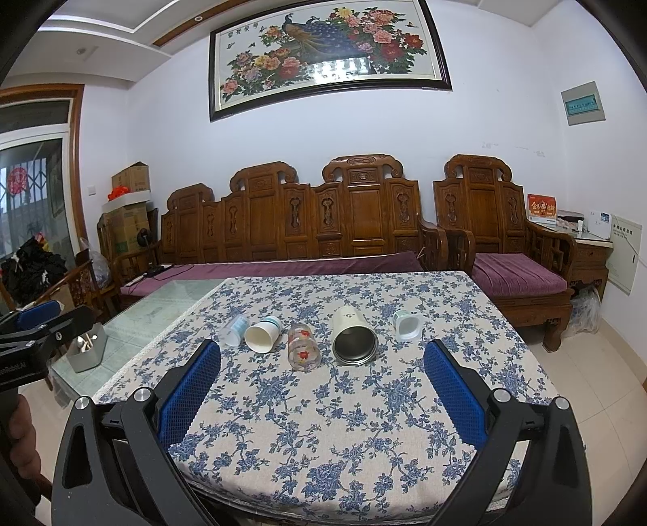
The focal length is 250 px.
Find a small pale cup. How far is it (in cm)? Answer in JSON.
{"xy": [407, 326], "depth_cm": 52.8}
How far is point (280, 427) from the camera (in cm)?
34.5
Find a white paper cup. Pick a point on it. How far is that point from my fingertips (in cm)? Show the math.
Where the fingertips would meet: at (324, 341), depth ≈ 12.9 cm
White paper cup: at (262, 335), depth ≈ 53.5 cm
Ahead = object depth - fingertip depth = 53.5 - 12.9 = 40.6 cm
Right of the fingertips ≈ -13.5 cm
Down from the fingertips ≈ 10.3 cm
Total distance = sqrt(ahead^2 + right^2 + down^2) = sqrt(40.6^2 + (-13.5)^2 + 10.3^2) = 44.0 cm
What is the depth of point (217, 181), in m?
1.757
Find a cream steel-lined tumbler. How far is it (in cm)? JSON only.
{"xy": [352, 336], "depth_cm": 50.2}
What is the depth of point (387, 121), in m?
1.386
